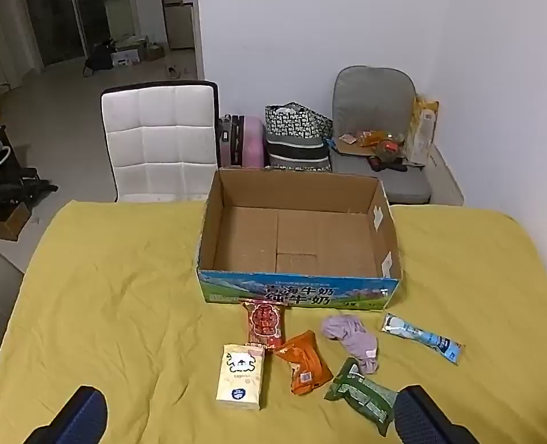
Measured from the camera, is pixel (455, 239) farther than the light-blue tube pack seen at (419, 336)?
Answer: yep
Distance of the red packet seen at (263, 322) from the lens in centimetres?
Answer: 57.3cm
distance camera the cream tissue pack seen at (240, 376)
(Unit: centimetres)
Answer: 50.0cm
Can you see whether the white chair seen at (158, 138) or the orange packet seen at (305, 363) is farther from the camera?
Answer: the white chair
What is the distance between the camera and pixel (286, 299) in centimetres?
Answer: 60.2cm
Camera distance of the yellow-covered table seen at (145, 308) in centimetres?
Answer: 60.3cm
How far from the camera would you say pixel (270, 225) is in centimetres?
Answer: 75.2cm
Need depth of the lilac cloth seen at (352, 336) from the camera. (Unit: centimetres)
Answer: 55.3cm
